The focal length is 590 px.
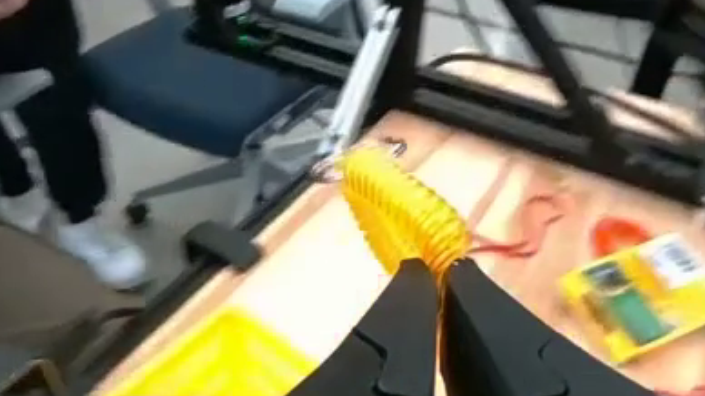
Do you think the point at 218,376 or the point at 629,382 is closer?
the point at 629,382

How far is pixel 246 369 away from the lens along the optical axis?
0.344 metres

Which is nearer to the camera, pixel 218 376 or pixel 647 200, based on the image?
pixel 218 376

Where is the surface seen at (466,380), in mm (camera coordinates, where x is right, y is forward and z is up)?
(15, 80, -25)

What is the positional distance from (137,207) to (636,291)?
1512 mm

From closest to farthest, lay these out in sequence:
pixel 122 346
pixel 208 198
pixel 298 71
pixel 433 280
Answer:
pixel 433 280, pixel 122 346, pixel 298 71, pixel 208 198

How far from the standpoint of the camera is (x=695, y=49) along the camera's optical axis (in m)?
0.214

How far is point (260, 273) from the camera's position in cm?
43.3

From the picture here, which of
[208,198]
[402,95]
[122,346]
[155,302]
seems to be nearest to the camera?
[122,346]

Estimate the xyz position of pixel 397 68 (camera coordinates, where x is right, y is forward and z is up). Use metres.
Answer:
(0.045, 0.585, 0.130)

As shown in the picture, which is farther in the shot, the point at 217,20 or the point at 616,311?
the point at 217,20

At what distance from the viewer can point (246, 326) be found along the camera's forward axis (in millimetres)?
331

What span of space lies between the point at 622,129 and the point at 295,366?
41.1 centimetres

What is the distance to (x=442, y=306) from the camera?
0.295 ft

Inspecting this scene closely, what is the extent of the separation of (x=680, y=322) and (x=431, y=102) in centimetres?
31.1

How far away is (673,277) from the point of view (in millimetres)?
418

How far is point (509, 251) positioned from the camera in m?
0.457

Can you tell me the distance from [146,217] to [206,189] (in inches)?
7.52

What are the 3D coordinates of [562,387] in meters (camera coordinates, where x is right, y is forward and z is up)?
(0.022, 0.060, -0.020)

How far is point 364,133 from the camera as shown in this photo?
1.903 feet

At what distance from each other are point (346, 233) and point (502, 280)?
0.125m

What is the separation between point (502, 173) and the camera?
0.536m

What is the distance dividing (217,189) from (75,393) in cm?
146.6
